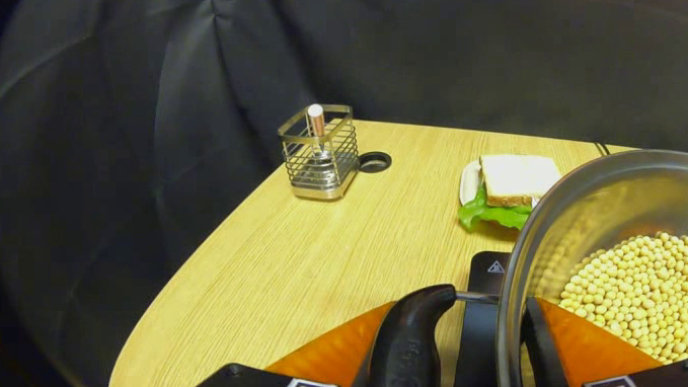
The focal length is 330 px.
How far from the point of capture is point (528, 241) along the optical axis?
0.402 ft

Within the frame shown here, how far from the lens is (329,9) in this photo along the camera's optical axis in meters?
0.560

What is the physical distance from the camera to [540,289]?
0.149 metres

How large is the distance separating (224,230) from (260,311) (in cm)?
14.8

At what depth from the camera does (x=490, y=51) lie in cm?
47.5

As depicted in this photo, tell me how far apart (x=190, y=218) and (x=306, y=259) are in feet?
1.440

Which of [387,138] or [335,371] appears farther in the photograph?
[387,138]

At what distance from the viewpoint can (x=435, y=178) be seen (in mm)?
430

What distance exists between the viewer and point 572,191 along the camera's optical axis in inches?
5.62

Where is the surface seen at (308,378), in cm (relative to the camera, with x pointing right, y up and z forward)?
(-1.7, -6.7, 8.9)

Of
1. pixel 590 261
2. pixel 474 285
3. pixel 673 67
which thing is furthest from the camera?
pixel 673 67

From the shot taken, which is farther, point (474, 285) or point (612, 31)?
point (612, 31)

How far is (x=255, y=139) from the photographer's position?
2.356ft

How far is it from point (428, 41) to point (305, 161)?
1.137 feet

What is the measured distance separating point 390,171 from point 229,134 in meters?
0.401

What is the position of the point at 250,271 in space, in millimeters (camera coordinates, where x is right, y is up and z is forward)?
(-108, -96, 341)

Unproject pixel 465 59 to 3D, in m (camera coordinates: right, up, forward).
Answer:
(0.208, 0.278, 0.510)

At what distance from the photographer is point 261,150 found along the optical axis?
735 mm

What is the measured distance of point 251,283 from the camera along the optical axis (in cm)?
32.7

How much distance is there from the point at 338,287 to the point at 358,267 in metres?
0.032

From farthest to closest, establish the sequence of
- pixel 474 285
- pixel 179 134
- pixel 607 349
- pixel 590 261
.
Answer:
pixel 179 134 > pixel 474 285 > pixel 590 261 > pixel 607 349

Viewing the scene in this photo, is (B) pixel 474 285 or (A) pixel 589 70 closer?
(B) pixel 474 285

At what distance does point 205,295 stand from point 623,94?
0.732 metres
